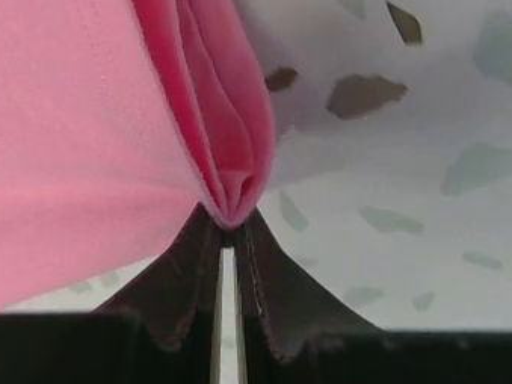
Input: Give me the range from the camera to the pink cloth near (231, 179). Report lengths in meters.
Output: about 0.14m
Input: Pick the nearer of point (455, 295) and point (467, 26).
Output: point (467, 26)
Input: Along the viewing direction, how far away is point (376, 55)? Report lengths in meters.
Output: about 0.15m
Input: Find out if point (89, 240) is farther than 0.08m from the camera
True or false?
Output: true
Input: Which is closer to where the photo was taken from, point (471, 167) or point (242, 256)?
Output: point (242, 256)
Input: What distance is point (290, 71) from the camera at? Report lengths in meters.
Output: about 0.16m
